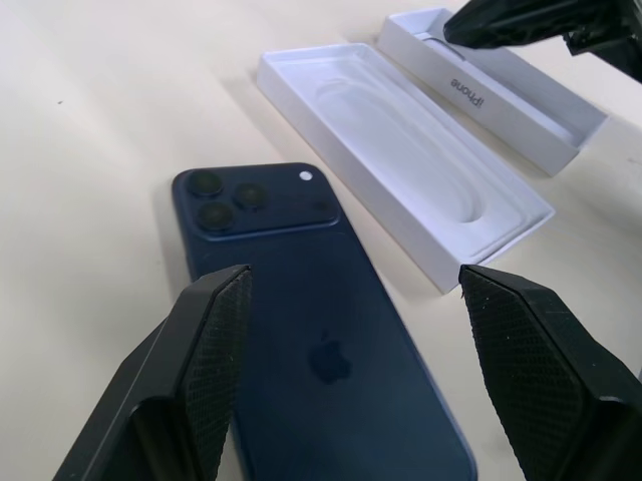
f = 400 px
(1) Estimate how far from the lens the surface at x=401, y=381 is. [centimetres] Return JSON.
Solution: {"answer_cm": 14.7}
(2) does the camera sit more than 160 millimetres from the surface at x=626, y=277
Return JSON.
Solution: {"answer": true}
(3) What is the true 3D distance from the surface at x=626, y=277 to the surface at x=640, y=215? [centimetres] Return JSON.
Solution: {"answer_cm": 8.2}
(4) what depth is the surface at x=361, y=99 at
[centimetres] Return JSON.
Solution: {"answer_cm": 25.6}
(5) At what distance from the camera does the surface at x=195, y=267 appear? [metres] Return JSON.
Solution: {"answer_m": 0.148}
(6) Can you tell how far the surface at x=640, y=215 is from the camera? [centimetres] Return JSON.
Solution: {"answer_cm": 29.2}
